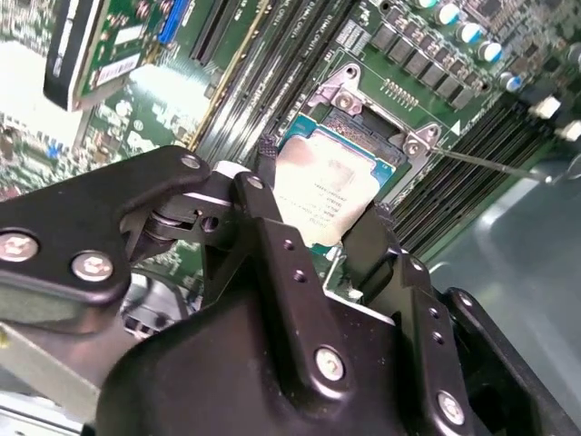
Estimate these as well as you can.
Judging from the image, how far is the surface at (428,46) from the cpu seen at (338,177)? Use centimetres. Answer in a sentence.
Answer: Between the surface at (428,46) and the cpu seen at (338,177), the distance is 8.9 cm.
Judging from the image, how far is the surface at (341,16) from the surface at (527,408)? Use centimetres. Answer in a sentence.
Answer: Between the surface at (341,16) and the surface at (527,408), the distance is 16.5 cm.
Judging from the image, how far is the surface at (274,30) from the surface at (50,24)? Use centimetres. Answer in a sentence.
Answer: Between the surface at (274,30) and the surface at (50,24), the distance is 11.1 cm.
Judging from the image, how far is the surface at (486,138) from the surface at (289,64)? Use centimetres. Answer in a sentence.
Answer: Between the surface at (486,138) and the surface at (289,64), the distance is 11.4 cm.
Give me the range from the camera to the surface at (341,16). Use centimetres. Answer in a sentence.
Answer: In this image, the depth of the surface at (341,16) is roughly 16.8 cm.
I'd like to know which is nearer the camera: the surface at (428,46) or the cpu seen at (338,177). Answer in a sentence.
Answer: Comparing how far the surface at (428,46) and the cpu seen at (338,177) are from the camera, the nearer is the cpu seen at (338,177).
